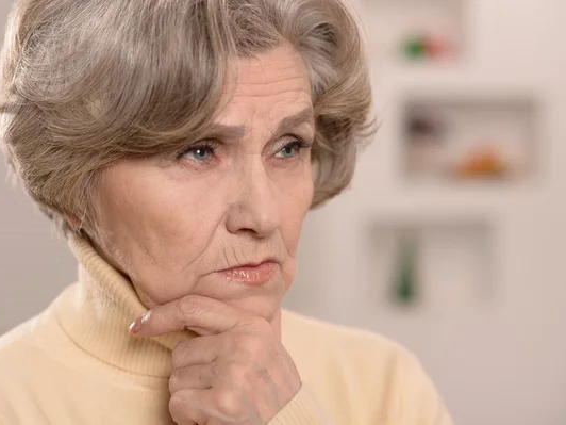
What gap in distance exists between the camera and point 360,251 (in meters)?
3.93

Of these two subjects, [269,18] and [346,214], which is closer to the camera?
[269,18]

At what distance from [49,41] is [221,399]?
0.51m

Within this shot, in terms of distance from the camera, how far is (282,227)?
4.15 ft

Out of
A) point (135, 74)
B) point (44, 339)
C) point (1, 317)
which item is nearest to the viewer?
point (135, 74)

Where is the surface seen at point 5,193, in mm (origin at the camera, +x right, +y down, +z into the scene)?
(-1118, -77, 3680)

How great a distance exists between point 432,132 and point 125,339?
3.00 meters

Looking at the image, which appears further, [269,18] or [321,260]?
[321,260]

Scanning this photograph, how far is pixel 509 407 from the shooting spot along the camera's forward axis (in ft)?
13.2

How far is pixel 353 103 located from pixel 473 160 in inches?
108

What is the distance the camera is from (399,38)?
4.13 meters

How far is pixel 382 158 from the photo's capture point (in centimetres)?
392

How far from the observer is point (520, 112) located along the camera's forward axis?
4.14 metres

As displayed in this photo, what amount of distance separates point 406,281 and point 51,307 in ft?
9.13

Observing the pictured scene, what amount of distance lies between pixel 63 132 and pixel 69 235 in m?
0.23

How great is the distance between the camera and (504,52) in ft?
12.8

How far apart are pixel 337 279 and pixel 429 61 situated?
106cm

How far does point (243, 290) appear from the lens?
1.23m

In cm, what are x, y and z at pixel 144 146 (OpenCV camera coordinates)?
(-18, -8, 116)

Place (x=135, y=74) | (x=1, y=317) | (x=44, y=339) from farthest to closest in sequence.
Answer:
(x=1, y=317)
(x=44, y=339)
(x=135, y=74)

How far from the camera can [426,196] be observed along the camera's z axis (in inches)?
155

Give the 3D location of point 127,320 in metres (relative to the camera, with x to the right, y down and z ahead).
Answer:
(-0.22, 0.15, 1.29)

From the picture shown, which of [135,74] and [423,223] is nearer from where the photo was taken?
[135,74]
